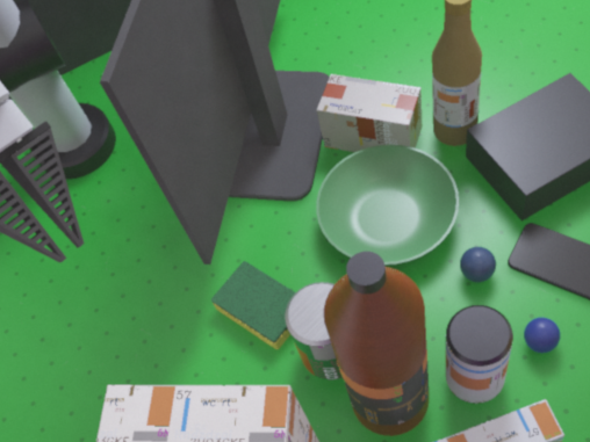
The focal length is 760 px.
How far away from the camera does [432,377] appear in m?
0.848

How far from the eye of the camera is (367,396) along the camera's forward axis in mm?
717

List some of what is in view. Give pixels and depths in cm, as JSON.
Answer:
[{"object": "bottle", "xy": [380, 343], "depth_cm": 61.9}, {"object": "bowl", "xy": [388, 203], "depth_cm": 97.6}]

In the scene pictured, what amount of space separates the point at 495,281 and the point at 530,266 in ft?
0.146

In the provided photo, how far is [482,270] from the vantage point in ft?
2.851

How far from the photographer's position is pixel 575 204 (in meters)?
0.933

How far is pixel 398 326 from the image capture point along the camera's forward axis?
0.617 metres

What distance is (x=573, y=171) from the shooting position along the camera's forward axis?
899 millimetres

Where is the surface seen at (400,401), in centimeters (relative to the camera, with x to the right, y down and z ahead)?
(10.3, 17.7, 73.0)

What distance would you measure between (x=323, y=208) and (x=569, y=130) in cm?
31.8

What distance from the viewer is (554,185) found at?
0.902 metres

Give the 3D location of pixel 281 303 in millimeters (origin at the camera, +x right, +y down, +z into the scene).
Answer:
(-15, 98, 901)

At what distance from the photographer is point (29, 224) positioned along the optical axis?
55.0cm
